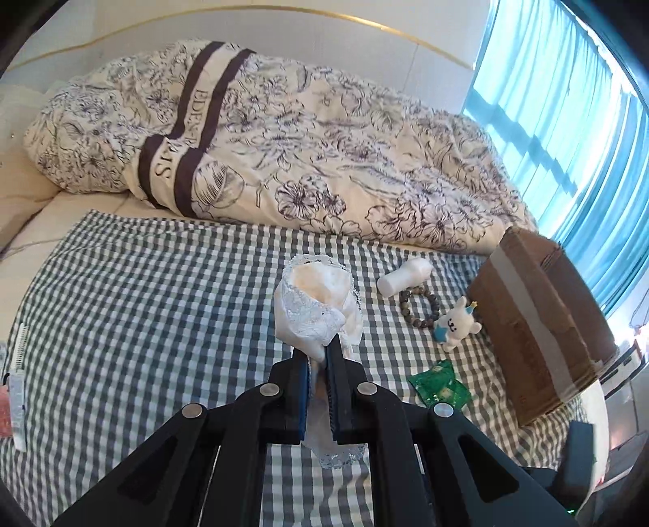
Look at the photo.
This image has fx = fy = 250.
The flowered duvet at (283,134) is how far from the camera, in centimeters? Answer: 50.3 centimeters
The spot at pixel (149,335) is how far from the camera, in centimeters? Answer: 24.4 centimeters
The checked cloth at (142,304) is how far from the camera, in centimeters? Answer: 26.8 centimeters
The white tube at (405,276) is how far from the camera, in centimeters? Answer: 36.1 centimeters
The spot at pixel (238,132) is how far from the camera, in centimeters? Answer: 48.6 centimeters
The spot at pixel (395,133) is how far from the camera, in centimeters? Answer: 53.6 centimeters
